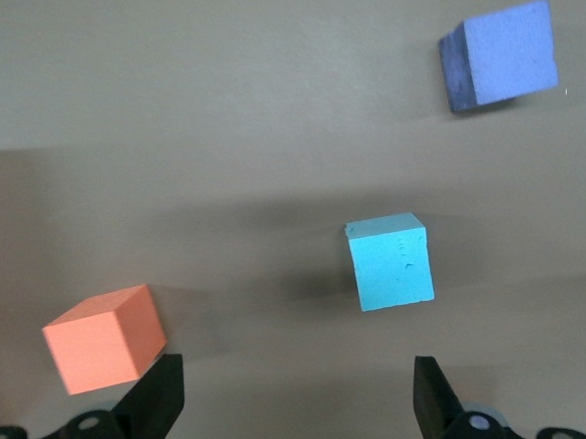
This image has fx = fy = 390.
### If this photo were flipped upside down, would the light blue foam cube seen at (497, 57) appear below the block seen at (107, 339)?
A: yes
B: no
A

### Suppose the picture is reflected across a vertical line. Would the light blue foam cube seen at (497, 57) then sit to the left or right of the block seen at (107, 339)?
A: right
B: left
B

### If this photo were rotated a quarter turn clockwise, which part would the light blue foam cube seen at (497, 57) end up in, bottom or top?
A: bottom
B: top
A

